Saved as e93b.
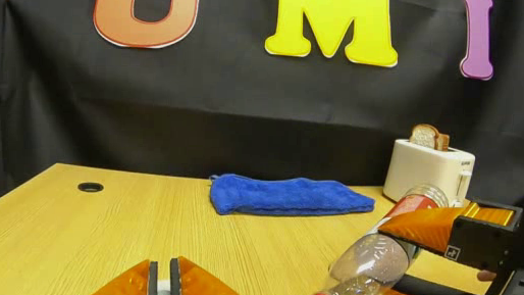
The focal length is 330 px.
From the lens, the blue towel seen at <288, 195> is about 0.651 m away.
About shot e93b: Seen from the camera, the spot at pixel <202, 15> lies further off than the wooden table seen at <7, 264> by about 0.468 m.
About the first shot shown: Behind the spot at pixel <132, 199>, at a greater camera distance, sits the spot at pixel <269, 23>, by 0.177 m.
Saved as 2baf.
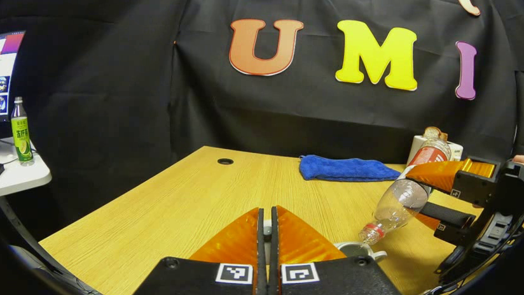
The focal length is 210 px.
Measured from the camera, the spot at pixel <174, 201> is 0.372 m away.
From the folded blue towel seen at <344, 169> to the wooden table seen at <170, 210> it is 0.509 m.
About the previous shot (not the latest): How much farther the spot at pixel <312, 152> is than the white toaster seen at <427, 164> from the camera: 0.144 m.
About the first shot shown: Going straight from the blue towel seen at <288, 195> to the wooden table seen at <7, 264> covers 0.515 m.
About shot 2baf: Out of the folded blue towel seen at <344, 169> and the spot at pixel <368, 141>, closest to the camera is the folded blue towel seen at <344, 169>.
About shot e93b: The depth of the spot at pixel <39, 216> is 0.400 m.
